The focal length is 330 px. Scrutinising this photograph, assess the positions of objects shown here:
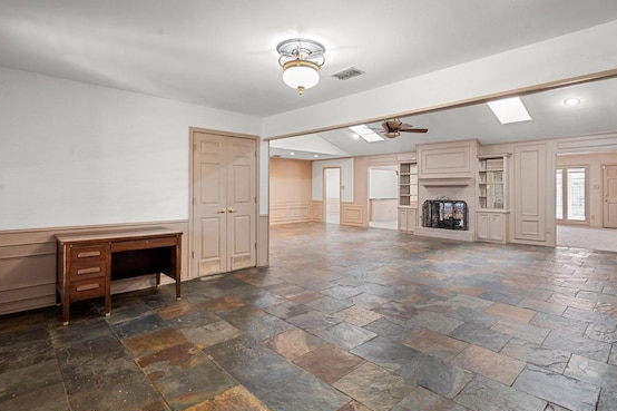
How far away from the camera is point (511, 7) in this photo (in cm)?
207

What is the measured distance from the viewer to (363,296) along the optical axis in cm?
396

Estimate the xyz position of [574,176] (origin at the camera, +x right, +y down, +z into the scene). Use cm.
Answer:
(870, -96, 1050)

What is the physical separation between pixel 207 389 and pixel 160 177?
298 centimetres

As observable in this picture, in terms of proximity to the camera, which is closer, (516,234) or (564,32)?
(564,32)

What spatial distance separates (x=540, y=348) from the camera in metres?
2.67

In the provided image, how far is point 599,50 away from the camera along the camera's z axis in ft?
7.37

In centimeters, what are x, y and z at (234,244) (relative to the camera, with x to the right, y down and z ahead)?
(-114, 59, 522)

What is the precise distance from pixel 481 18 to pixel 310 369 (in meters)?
2.74

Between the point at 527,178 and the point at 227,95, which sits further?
the point at 527,178

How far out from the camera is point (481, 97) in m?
2.85

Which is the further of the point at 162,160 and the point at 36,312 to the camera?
the point at 162,160

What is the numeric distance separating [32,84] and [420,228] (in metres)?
8.29

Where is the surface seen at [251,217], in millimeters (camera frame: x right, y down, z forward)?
(-914, 188, 5390)

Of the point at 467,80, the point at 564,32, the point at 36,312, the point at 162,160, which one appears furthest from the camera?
the point at 162,160

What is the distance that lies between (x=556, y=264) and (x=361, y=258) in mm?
3265

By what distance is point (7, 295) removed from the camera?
3.52m

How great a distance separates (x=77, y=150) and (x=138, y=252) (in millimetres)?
1373

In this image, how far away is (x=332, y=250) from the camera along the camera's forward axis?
691 centimetres

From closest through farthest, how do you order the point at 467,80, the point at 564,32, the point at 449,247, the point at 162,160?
the point at 564,32 < the point at 467,80 < the point at 162,160 < the point at 449,247

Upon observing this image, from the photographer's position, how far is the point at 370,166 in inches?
425

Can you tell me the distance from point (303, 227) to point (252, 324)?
7.45 m

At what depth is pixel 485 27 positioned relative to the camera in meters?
2.33
